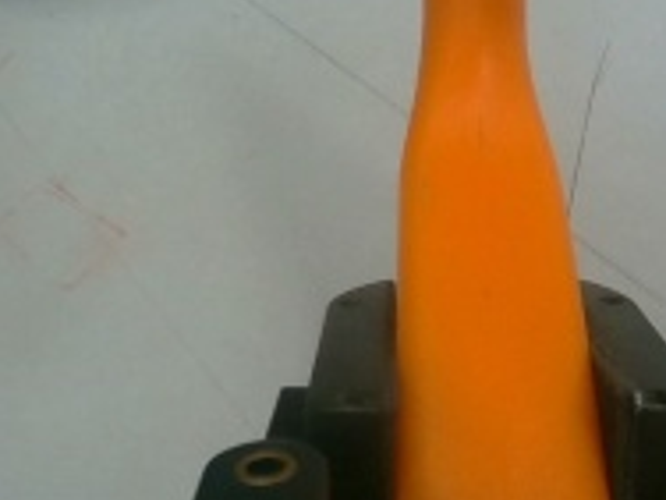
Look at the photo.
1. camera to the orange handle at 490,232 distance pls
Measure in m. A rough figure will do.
approx. 0.10 metres
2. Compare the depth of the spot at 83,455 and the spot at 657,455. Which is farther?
the spot at 83,455
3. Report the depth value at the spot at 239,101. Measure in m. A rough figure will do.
approx. 0.25 metres
